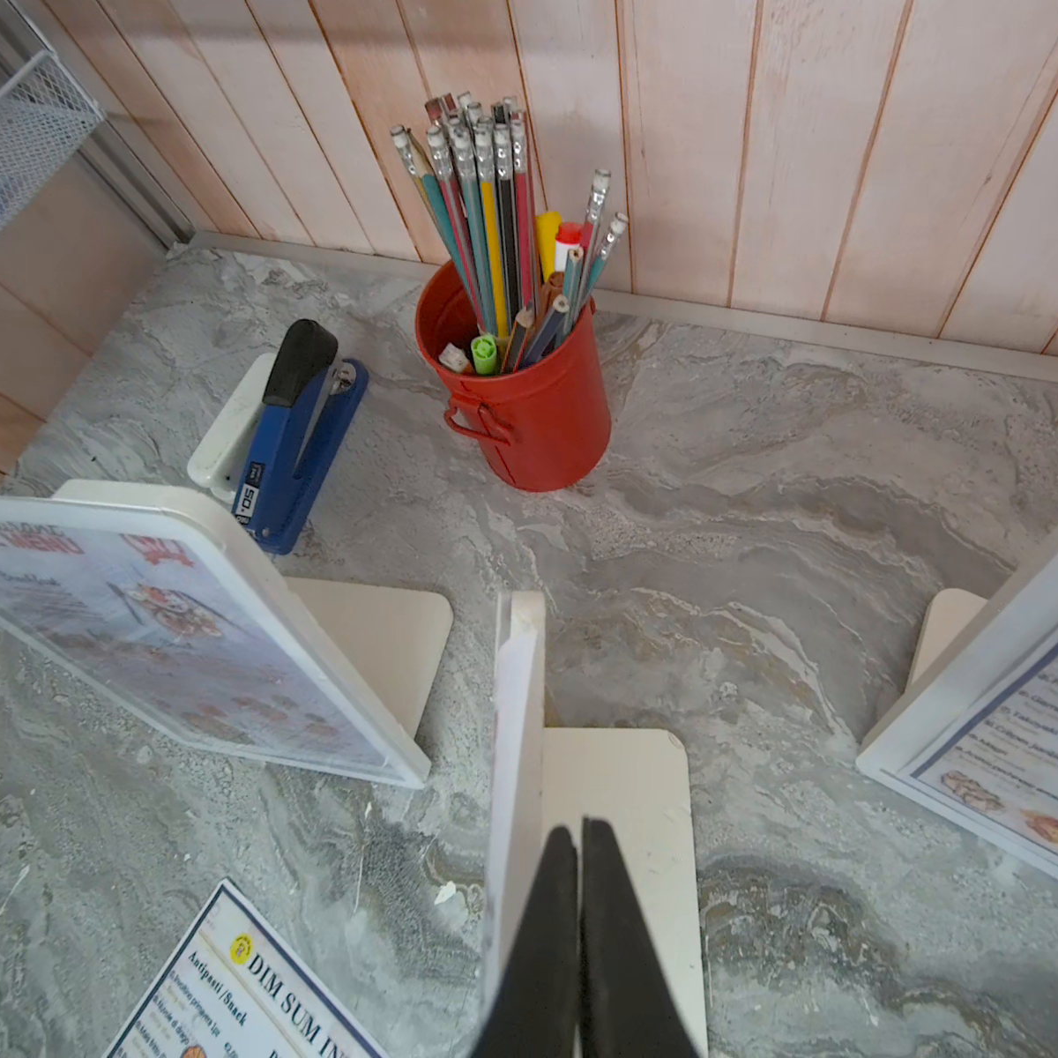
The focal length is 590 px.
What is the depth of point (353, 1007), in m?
0.302
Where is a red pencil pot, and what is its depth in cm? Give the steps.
Position in the image: (539, 420)
Opposite edges: (445, 385), (599, 361)
Apparent size = sqrt((599 - 445)^2 + (385 - 361)^2) = 156 px
Physical size: about 8.6 cm
Depth = focal length * physical size / apparent size = 590 * 8.6 / 156 = 32.5 cm
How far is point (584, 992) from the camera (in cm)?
7.0
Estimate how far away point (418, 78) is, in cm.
39.4
